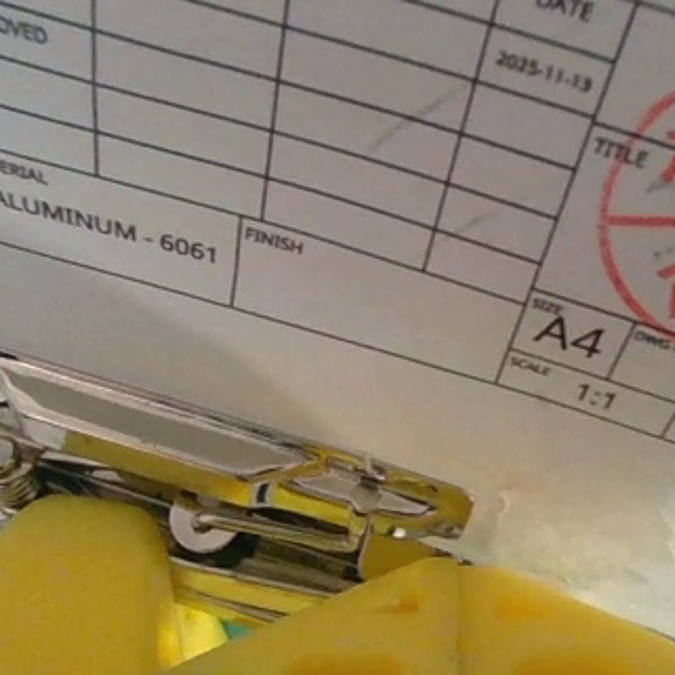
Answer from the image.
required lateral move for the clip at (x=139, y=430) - Left
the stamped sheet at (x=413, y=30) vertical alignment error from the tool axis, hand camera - Up 6 cm
